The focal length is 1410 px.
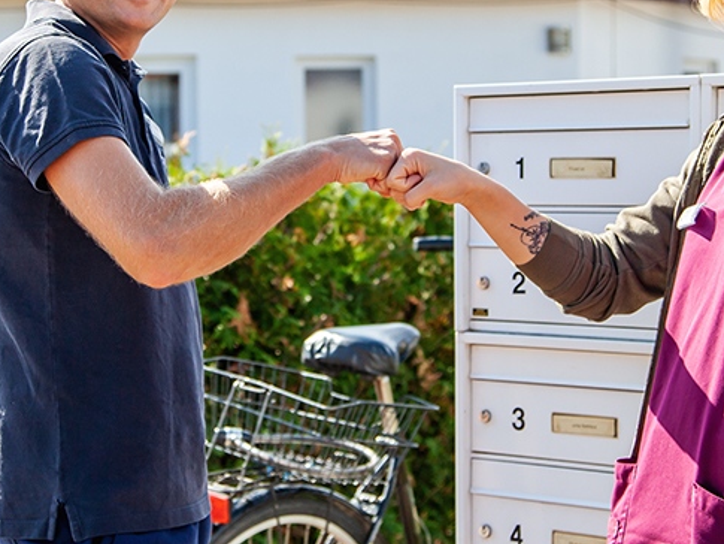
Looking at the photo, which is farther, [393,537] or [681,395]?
[393,537]

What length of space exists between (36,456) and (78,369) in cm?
16

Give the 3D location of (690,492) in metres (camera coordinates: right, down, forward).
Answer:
(0.51, 0.34, 2.18)

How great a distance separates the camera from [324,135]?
13.3m

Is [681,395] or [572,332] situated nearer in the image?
[681,395]

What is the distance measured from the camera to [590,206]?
128 inches

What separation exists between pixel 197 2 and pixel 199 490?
11.2 metres

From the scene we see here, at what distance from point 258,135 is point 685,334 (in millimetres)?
11169

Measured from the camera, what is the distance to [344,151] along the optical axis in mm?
2392

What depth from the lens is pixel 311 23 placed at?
13276mm

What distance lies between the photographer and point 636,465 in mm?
2346

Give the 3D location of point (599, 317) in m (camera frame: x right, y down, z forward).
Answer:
(0.46, 0.09, 2.73)

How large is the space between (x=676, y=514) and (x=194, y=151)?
1091 centimetres

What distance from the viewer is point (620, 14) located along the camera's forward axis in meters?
13.9

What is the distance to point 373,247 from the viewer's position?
5325 mm

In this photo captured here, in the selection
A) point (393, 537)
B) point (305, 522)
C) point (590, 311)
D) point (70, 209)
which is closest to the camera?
point (70, 209)

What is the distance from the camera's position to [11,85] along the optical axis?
2.12 metres

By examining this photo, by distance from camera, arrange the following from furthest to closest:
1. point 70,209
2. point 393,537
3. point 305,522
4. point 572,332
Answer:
point 393,537, point 305,522, point 572,332, point 70,209

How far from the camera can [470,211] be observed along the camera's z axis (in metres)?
2.81

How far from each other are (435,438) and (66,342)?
125 inches

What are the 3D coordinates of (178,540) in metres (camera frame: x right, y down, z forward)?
(-0.30, 0.44, 2.32)

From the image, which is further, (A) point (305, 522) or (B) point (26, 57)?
(A) point (305, 522)

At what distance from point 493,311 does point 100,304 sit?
1.40m
